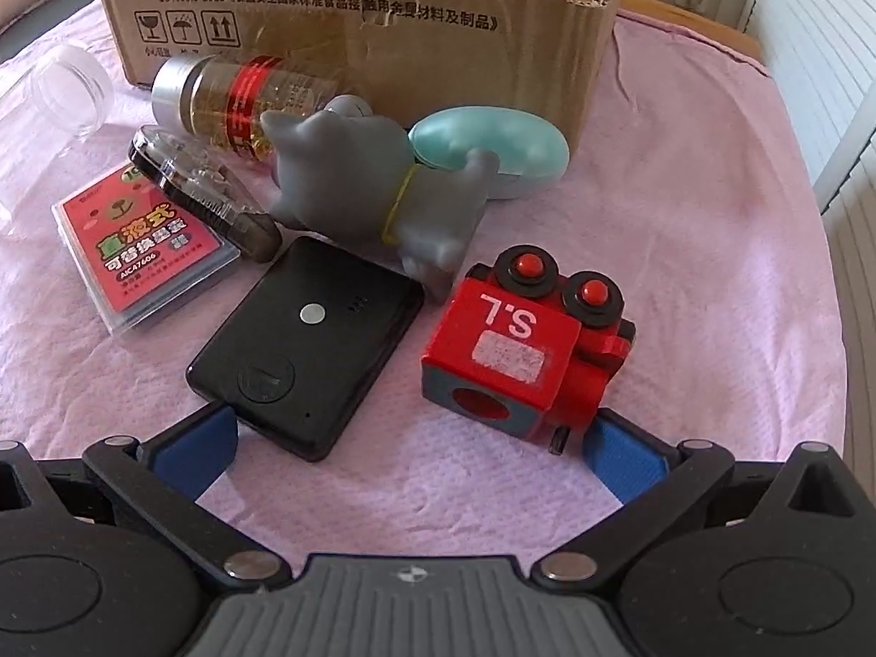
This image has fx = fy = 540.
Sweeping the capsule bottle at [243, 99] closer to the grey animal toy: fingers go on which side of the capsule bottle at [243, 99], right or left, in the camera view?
left

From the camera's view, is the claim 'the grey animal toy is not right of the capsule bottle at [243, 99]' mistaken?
yes

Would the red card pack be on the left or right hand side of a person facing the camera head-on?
right

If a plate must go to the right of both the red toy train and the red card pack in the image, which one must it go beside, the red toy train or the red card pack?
the red toy train

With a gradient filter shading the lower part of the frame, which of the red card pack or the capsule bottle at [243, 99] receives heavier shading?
the red card pack

